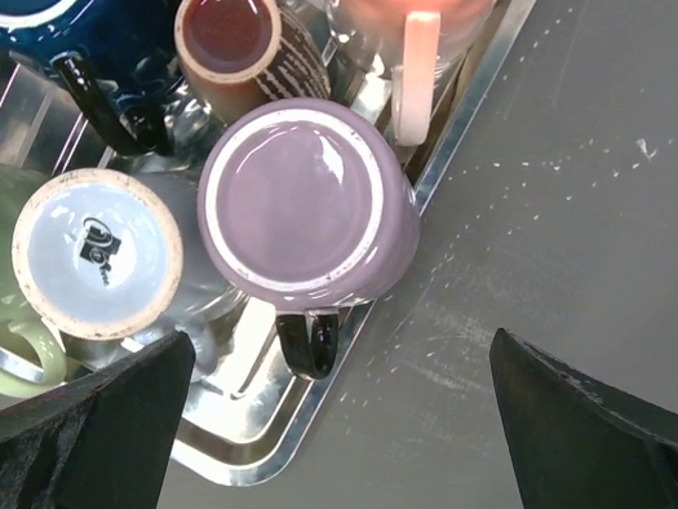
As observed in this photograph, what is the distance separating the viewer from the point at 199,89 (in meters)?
0.211

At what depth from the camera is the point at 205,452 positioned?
287 mm

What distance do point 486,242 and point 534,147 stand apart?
5.8 centimetres

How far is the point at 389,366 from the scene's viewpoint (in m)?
0.286

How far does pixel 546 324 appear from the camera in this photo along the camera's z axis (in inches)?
11.03

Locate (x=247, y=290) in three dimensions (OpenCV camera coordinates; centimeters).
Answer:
(-3.6, 1.4, 19.8)

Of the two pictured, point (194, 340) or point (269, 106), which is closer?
point (269, 106)

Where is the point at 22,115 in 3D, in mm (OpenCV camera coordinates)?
(-180, -79, 293)

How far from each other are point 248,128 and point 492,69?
14.6cm

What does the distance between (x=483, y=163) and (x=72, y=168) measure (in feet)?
0.761

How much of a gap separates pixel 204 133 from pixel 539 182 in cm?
18.9

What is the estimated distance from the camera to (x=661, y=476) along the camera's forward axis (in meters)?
0.067

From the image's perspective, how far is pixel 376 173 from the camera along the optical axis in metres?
0.188

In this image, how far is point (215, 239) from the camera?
198 millimetres

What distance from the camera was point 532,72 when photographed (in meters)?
0.278

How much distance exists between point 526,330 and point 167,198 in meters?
0.201

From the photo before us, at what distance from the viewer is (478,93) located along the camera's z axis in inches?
10.67

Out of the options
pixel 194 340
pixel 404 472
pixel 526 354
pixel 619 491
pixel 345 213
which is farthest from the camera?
pixel 404 472

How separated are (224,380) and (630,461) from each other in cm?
24.7

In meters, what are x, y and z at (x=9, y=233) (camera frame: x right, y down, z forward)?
(-0.147, -0.009, 0.229)

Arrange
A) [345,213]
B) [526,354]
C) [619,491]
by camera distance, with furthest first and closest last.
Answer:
[345,213]
[526,354]
[619,491]

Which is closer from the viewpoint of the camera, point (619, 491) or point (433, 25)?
point (619, 491)

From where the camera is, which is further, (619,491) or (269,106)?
(269,106)
